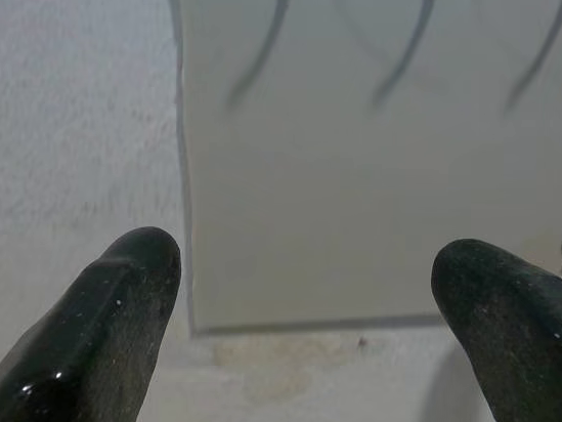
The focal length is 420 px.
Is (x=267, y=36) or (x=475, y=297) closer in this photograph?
(x=475, y=297)

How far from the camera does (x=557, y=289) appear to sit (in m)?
0.07

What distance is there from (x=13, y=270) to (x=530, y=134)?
0.25 m

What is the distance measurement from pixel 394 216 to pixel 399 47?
7.7cm

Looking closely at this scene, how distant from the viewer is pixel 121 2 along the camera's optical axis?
0.535 feet

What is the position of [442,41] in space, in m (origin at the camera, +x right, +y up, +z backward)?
(0.070, 0.073, -0.180)

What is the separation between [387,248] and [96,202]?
0.14 metres

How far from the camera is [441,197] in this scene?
204 mm

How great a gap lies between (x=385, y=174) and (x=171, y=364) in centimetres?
14.8

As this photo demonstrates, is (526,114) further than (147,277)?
Yes

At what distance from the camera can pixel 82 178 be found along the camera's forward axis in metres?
0.18

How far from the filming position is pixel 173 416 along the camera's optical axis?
23.3 centimetres

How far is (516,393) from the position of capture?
0.07m

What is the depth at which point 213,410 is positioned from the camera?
235 millimetres

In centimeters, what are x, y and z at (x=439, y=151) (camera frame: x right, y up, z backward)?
(7.4, 2.8, -19.6)

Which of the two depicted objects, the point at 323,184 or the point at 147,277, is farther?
the point at 323,184

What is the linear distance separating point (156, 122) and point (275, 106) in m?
0.05

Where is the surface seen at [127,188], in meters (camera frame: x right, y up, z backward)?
(-0.069, 0.010, -0.187)

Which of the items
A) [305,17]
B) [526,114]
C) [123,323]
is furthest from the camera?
[526,114]

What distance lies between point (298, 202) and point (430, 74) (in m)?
0.08

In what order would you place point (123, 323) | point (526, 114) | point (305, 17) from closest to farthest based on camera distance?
point (123, 323), point (305, 17), point (526, 114)

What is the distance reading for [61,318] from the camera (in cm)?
6.3

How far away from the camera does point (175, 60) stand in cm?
17.2
